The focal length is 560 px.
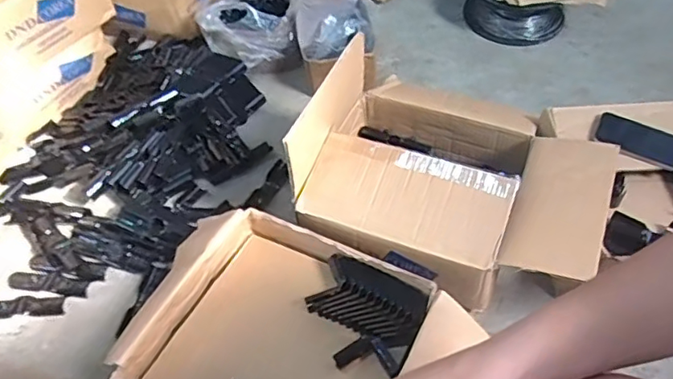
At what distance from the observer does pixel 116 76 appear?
3.984 ft

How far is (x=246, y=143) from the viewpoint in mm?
1113

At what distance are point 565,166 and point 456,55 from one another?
0.492 meters

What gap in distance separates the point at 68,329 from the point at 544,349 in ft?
2.615

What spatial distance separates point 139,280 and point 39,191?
0.939 ft

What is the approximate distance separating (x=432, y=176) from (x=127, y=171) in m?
0.552

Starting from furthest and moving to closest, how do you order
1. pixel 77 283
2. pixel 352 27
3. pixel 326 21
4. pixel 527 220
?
1. pixel 326 21
2. pixel 352 27
3. pixel 77 283
4. pixel 527 220

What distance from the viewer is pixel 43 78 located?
3.758 feet

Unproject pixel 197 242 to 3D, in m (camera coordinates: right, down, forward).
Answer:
(-0.205, 0.080, 0.872)

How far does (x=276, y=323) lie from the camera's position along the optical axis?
0.805 meters

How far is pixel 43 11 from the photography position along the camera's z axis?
109.3cm

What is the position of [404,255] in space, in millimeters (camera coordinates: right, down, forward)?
(100, 97, 812)

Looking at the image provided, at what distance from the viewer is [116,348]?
2.627ft

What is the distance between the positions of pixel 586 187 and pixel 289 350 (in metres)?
0.506

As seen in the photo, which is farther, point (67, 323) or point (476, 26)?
point (476, 26)

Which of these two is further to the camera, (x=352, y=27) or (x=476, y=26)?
(x=476, y=26)

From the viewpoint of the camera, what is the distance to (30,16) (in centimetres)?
107.4

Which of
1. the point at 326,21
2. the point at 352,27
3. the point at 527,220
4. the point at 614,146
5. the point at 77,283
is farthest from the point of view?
the point at 326,21

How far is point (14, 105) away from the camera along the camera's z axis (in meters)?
1.106

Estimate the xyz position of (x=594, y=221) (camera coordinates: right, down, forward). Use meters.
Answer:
(0.385, 0.048, 0.793)

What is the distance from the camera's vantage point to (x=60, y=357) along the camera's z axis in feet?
2.935

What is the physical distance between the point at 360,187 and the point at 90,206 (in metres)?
0.520

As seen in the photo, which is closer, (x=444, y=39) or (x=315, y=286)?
(x=315, y=286)
